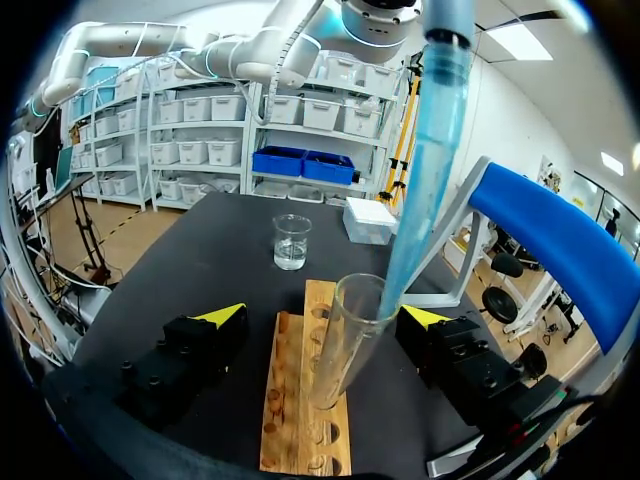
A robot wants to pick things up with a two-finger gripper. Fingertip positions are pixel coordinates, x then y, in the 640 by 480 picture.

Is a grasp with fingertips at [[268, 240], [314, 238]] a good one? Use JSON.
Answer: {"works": true}

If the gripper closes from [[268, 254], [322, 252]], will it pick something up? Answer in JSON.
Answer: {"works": false, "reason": "slips"}

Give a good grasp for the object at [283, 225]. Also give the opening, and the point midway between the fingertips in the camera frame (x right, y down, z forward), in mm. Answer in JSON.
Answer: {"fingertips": [[265, 235], [315, 240]], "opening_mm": 88, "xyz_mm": [-60, 7, 367]}

